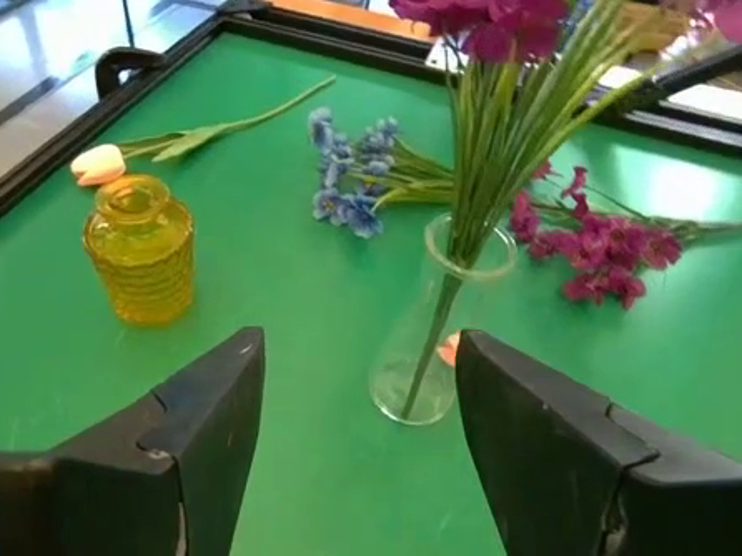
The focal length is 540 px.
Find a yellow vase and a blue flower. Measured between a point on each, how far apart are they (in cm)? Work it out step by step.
Yellow vase: at (138, 225), depth: about 34.3 cm
Blue flower: at (331, 203), depth: about 48.1 cm
Offset across the image: about 13.4 cm
Depth offset = 48.1 - 34.3 = 13.8 cm
Total distance = sqrt(offset across the image^2 + depth offset^2) = sqrt(13.4^2 + 13.8^2) = 19.2 cm
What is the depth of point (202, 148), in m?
0.55
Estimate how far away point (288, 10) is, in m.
0.77
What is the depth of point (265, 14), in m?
0.76
